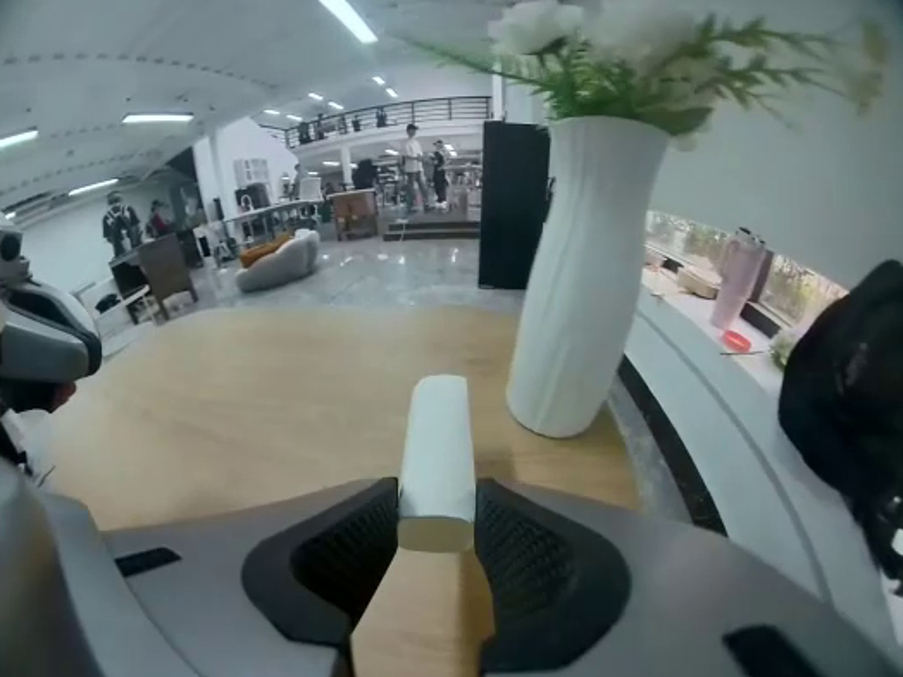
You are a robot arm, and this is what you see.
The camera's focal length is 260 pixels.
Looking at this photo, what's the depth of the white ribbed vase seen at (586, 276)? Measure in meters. 0.144 meters
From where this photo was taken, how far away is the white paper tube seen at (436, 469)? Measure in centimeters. 11.4 centimeters
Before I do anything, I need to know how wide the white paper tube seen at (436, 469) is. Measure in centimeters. 3.4 centimeters
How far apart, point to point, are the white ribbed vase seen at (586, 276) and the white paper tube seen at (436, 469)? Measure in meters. 0.139 meters
